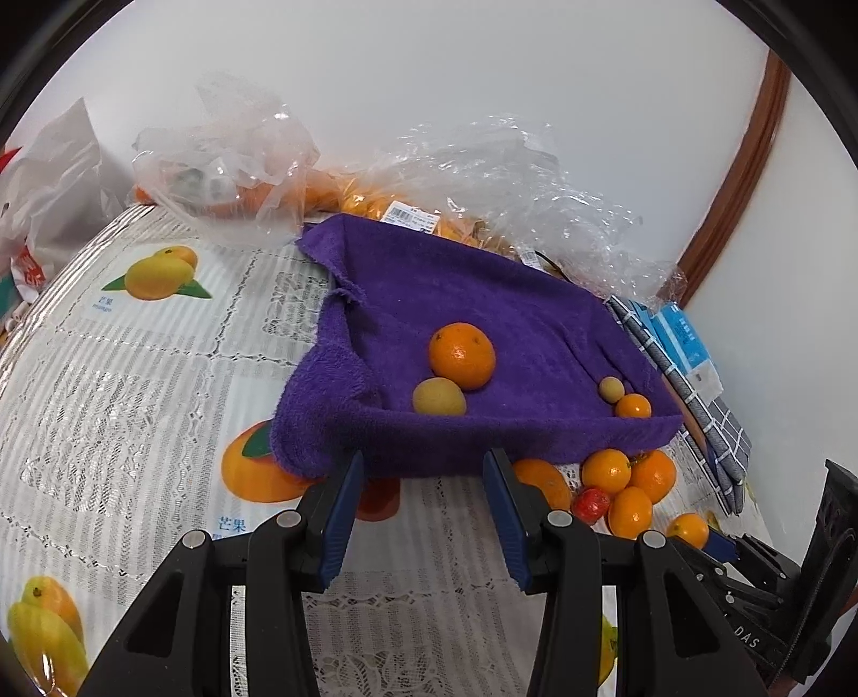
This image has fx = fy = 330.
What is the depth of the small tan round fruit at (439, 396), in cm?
16.5
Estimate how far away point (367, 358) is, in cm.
19.3
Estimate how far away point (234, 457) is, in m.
0.124
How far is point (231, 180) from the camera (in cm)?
19.1
